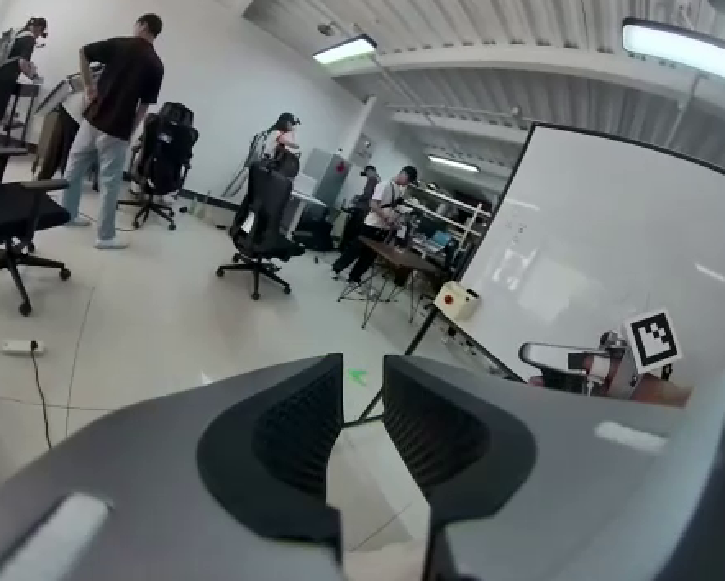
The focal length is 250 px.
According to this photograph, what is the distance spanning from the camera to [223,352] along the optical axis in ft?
4.363

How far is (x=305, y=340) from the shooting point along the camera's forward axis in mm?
1812

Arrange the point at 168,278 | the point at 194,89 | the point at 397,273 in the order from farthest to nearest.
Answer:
the point at 397,273
the point at 194,89
the point at 168,278

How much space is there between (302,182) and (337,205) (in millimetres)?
1212

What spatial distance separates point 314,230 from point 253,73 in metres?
2.475

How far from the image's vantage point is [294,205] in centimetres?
331.6

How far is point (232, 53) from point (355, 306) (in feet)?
11.982

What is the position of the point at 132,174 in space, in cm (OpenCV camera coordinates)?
(-218.6, -96.8, 163.1)

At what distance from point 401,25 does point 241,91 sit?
2276 mm

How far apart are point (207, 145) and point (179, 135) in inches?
54.34

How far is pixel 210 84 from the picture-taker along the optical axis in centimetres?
217.8

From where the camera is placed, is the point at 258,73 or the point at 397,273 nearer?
the point at 258,73

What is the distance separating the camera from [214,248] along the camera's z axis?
7.339ft

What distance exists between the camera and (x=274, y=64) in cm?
246.5

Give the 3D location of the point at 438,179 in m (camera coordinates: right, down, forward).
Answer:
(1.812, -2.538, 5.233)

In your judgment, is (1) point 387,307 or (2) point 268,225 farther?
(1) point 387,307

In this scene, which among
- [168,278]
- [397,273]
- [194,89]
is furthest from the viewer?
[397,273]

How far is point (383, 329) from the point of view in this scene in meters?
2.528

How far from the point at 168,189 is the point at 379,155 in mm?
3736

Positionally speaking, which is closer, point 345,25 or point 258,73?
point 345,25

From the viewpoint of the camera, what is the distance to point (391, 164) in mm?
4620

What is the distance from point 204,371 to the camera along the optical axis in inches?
45.35

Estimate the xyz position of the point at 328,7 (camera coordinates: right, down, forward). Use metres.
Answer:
(-0.363, -2.959, 1.550)
